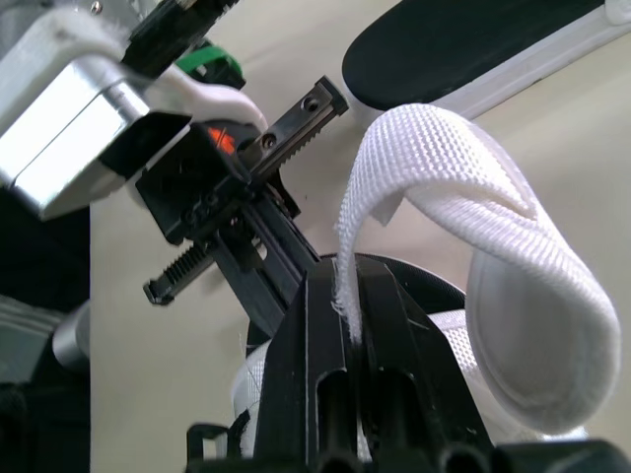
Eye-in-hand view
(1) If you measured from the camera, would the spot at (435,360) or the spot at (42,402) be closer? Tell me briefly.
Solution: The nearer one is the spot at (435,360).
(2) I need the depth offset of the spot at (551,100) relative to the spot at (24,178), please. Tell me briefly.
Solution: That's about 8.8 centimeters.
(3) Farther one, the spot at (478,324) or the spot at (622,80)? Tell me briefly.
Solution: The spot at (622,80) is deeper.
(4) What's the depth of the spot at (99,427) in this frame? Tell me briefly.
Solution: Approximately 20.2 centimeters.
